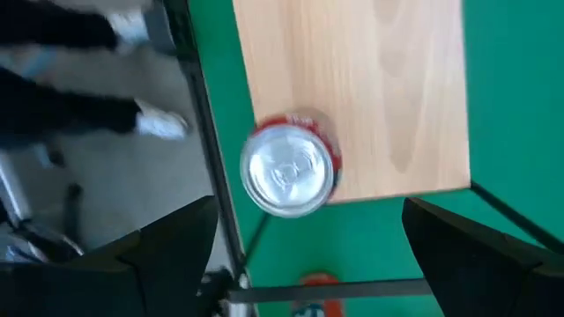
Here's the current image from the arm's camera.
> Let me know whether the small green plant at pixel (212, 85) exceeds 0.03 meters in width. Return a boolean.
Not visible
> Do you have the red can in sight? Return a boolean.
True
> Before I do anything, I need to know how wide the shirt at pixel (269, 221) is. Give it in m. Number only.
No shirt in view
